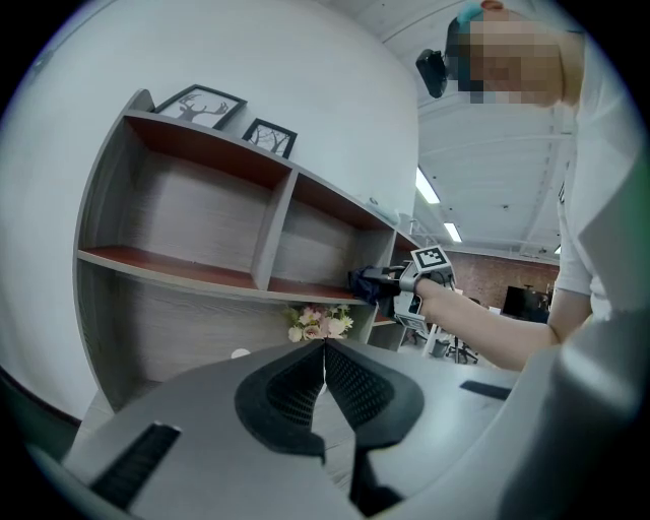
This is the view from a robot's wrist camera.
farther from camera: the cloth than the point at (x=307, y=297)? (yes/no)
Yes.

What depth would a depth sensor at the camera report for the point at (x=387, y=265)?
About 40.7 cm from the camera.

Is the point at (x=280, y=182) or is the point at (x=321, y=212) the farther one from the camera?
The more distant is the point at (x=321, y=212).

